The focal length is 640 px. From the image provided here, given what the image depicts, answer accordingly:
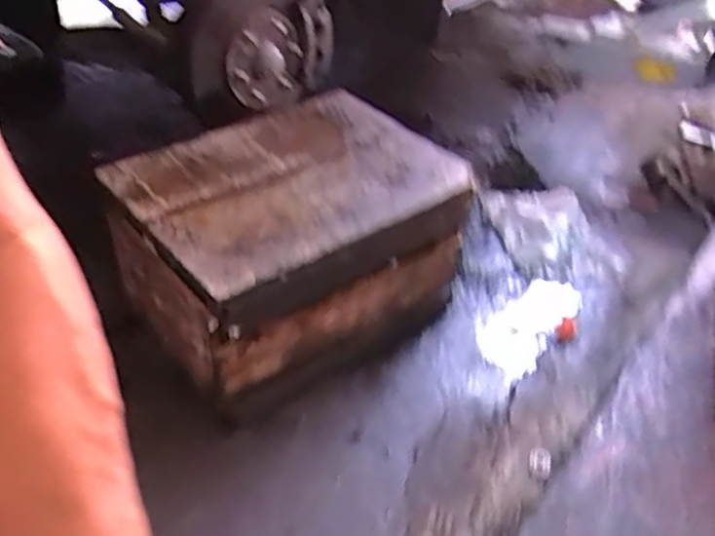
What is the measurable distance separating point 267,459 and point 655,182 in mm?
1136

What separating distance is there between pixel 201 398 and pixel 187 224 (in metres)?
0.294

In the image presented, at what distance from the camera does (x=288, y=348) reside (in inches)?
40.59

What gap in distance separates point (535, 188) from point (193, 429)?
1043 millimetres

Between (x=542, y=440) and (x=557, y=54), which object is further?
(x=557, y=54)

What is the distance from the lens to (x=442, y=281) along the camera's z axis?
3.969 ft

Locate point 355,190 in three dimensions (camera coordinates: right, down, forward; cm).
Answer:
(-0.4, -13.1, 108.6)

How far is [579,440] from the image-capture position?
103.5 centimetres

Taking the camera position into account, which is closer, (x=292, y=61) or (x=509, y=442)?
(x=509, y=442)

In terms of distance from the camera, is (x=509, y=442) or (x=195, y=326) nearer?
(x=195, y=326)

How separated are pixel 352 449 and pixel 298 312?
9.49 inches

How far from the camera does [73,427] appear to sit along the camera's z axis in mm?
302

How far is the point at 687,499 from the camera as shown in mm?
890

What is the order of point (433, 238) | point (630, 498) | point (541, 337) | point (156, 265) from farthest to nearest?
1. point (541, 337)
2. point (433, 238)
3. point (156, 265)
4. point (630, 498)

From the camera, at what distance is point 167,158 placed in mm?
1113

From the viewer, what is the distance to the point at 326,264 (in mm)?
948

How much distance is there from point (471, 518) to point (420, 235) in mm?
454

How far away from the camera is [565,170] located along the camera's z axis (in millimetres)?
2047

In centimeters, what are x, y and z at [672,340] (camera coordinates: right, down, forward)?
(55.7, 12.8, 113.6)

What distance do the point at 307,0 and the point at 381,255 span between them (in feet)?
1.795

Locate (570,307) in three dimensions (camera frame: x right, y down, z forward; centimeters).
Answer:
(44.0, 8.2, 132.9)

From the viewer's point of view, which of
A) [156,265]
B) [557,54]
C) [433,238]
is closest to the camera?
[156,265]

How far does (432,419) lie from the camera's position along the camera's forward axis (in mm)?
1129
